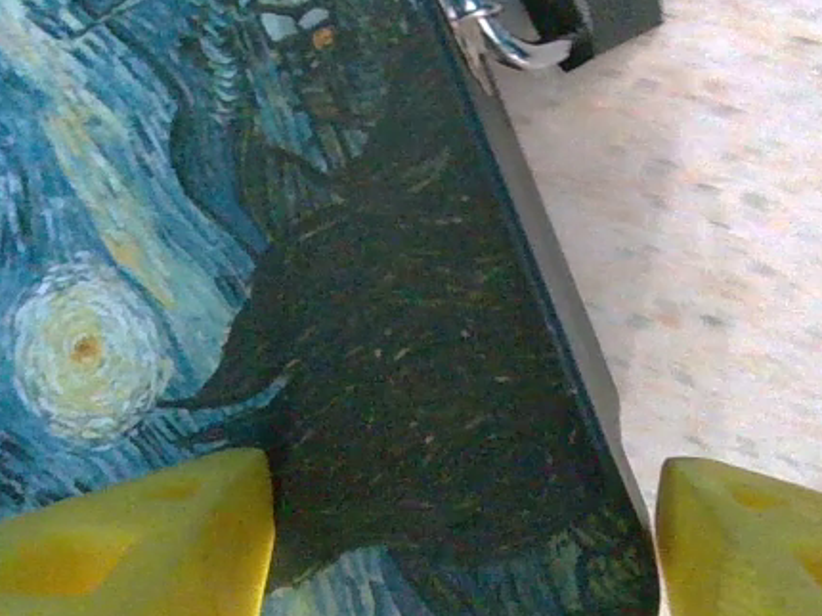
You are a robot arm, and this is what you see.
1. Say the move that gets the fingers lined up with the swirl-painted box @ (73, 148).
1.9 inches left, 1.5 inches up
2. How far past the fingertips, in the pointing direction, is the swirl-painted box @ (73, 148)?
0.7 inches
